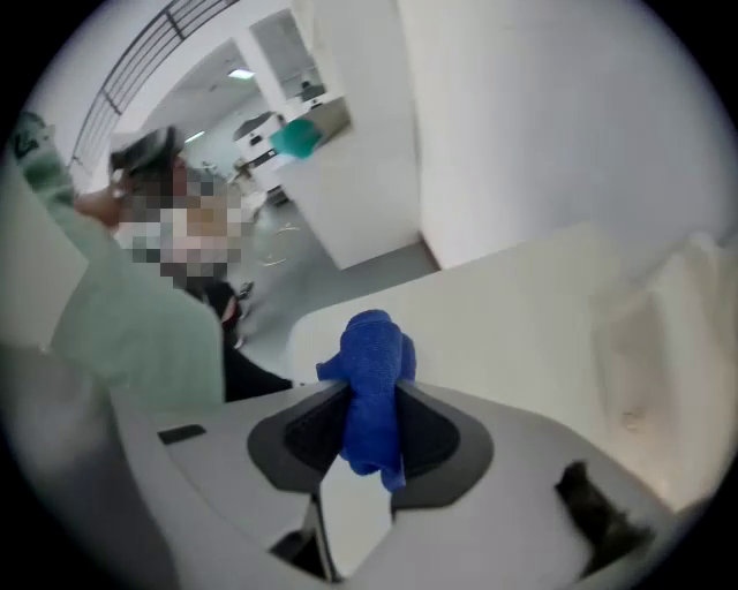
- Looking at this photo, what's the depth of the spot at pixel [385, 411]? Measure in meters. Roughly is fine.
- 0.09 m or so.
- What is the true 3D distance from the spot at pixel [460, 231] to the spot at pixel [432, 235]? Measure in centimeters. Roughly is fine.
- My estimate is 34 cm.
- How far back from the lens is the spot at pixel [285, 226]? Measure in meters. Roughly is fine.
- About 1.68 m.
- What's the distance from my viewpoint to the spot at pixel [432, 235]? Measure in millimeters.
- 933 mm.
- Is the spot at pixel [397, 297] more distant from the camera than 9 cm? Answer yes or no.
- yes
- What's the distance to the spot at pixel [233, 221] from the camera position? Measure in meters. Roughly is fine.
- It's roughly 1.15 m from the lens.
